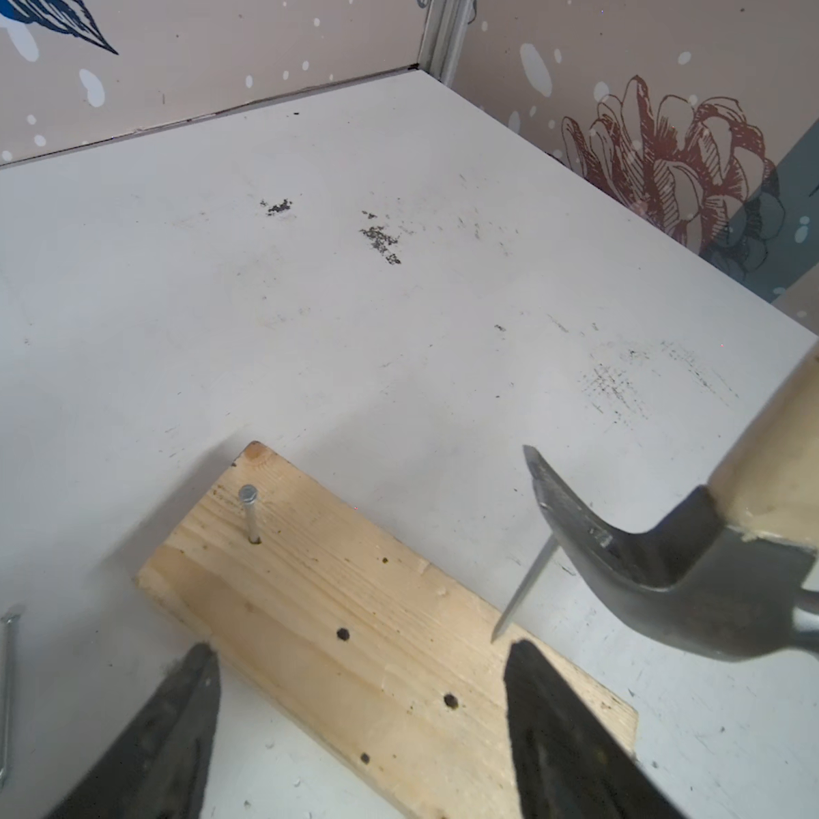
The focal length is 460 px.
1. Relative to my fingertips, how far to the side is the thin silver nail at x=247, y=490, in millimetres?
left: 40
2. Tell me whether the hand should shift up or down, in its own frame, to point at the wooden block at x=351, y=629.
down
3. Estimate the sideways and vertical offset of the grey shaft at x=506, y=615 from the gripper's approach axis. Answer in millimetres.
right: 63, down: 78
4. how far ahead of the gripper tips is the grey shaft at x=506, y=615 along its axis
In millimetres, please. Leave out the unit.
74
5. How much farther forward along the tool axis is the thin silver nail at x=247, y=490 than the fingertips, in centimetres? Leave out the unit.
7
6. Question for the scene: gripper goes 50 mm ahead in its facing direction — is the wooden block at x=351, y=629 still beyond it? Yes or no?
Yes.
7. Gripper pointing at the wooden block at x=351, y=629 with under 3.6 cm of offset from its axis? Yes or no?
No.
